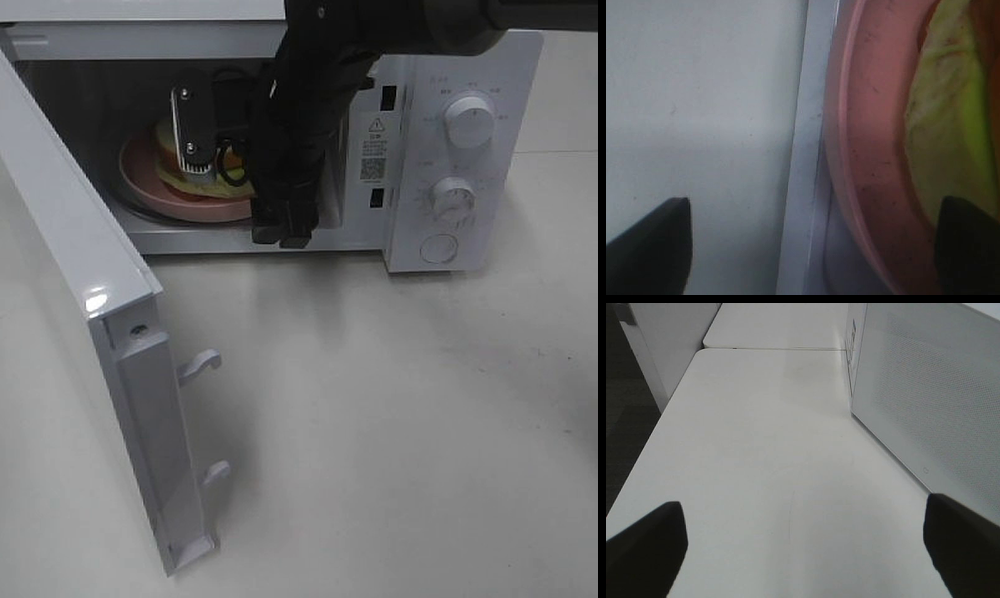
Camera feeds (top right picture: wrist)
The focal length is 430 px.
### how far away is the sandwich at x=988, y=99 from the camera in this shot
(in m) Number only.
0.172

### In the direction the gripper is pointing, how far off is the plate at x=872, y=99? (in m) Number only.
0.057

### For the sandwich at x=988, y=99, what's the left/right correction for the gripper? (in m) Number only. Count right as positive.
+0.070

### With respect to the gripper, is the plate at x=872, y=99 located on the left or on the right?
right

